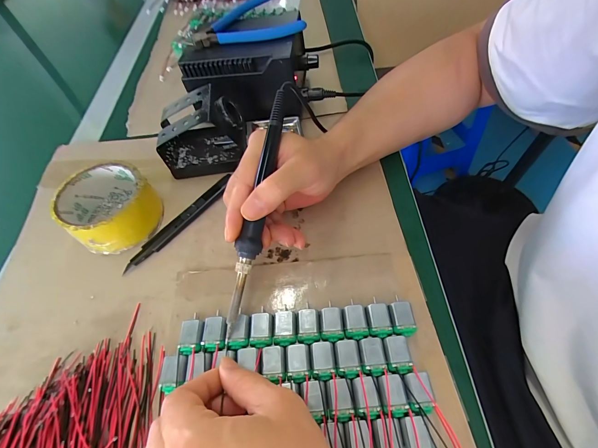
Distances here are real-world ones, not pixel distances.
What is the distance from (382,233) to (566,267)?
16.4 centimetres

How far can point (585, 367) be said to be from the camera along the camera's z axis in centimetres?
26.1

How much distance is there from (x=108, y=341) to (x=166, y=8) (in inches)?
25.95

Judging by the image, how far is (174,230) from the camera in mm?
312

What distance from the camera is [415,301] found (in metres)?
0.260

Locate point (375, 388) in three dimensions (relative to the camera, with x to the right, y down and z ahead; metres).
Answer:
(0.056, 0.121, 0.212)

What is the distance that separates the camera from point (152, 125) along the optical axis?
472mm

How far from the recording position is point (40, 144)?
3.450 ft

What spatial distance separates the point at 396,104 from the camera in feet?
1.039

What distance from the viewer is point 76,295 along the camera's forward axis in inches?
11.28

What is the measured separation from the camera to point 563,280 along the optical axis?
268mm

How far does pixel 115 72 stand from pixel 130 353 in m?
0.884

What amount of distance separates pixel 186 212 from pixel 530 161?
101.1cm

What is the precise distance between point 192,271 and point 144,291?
0.047m

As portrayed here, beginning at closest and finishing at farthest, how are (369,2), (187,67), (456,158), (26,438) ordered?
(26,438)
(187,67)
(369,2)
(456,158)

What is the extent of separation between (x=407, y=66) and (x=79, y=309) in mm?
416

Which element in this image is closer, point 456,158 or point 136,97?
point 136,97

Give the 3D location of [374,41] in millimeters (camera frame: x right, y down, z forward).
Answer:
(171, -412, 674)

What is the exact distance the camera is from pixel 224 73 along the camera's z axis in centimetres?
35.2

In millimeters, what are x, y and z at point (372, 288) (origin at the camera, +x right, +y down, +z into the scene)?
(68, 60, 271)

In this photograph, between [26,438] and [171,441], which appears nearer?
[171,441]

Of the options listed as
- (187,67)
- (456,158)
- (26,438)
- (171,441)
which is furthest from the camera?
(456,158)

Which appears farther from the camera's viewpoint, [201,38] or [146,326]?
[201,38]
